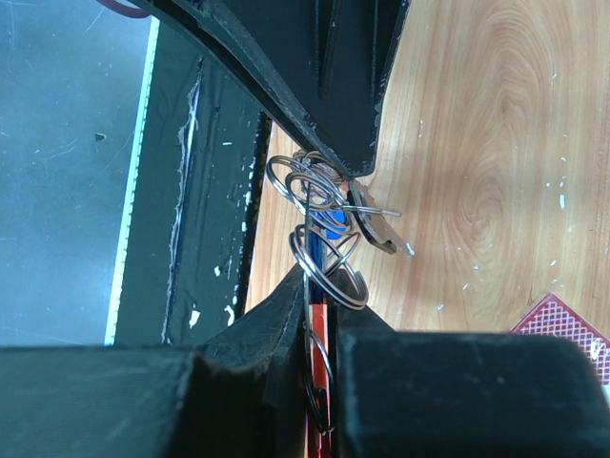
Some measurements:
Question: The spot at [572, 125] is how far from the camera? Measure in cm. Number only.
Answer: 24.1

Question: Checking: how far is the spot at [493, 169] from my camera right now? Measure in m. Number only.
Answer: 0.258

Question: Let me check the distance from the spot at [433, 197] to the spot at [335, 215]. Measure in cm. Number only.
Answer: 15.9

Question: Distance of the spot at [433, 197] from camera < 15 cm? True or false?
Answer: false

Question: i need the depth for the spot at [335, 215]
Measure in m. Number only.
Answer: 0.134

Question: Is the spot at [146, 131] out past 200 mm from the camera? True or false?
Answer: true

